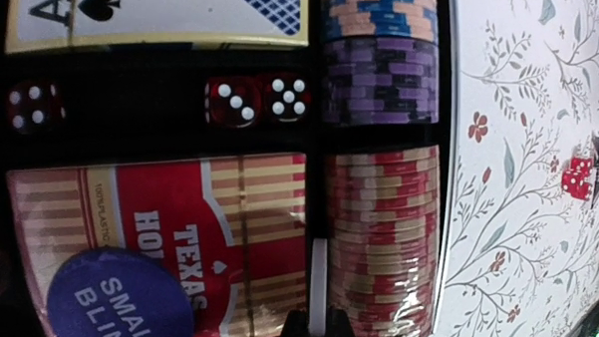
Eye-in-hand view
**can u tell if the blue disc at pixel <121, 313> is left or right of gripper
Use a full sentence.**
Horizontally, the blue disc at pixel <121, 313> is offset from the gripper to the left.

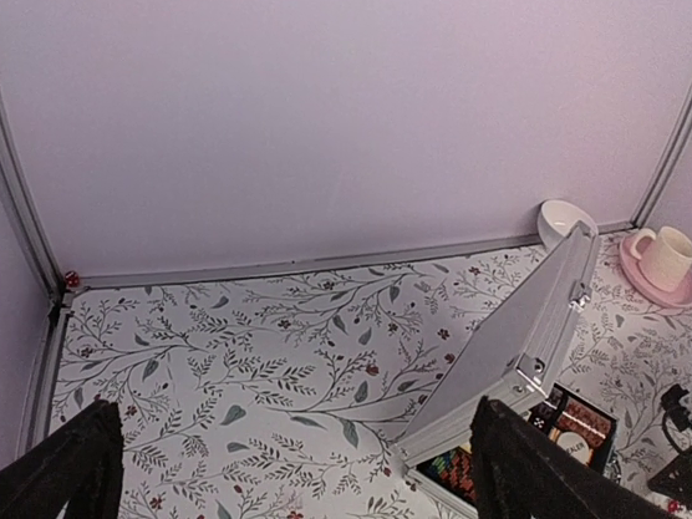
**can u tell if the case lid is left or right of gripper
Use a full sentence.**
Horizontally, the case lid is offset from the gripper to the right.

